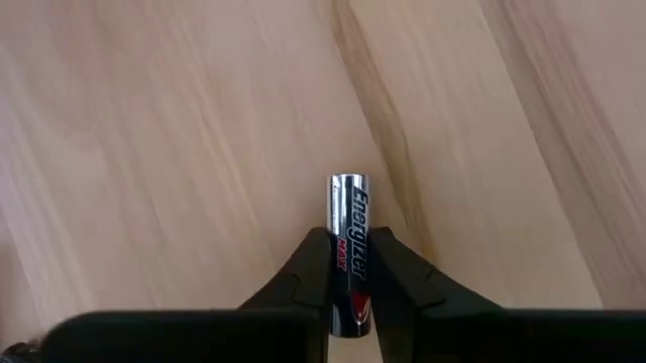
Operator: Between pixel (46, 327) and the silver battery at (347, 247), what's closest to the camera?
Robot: silver battery at (347, 247)
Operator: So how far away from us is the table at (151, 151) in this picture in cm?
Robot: 9.0
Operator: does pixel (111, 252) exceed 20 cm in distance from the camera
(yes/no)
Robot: no
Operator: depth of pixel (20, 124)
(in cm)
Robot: 9.6
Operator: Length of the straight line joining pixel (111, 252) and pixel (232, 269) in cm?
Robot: 4.0
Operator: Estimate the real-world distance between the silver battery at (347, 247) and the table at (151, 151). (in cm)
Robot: 6.0
